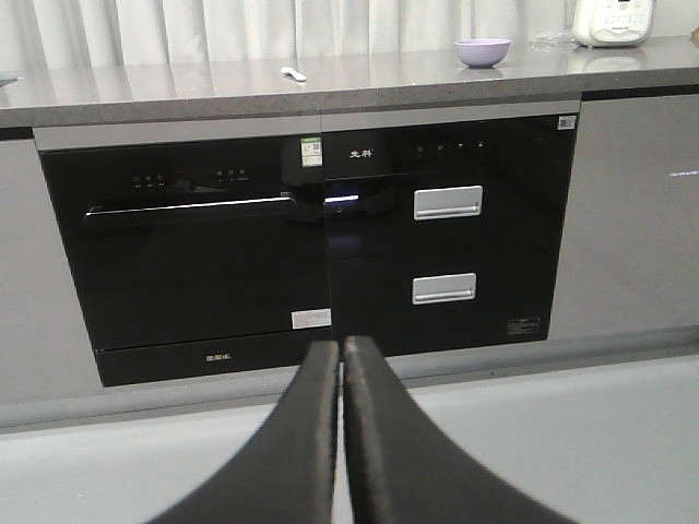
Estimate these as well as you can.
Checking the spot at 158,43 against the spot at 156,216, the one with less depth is the spot at 156,216.
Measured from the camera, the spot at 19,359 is 1.32 metres away.
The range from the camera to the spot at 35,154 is 1.13 metres.
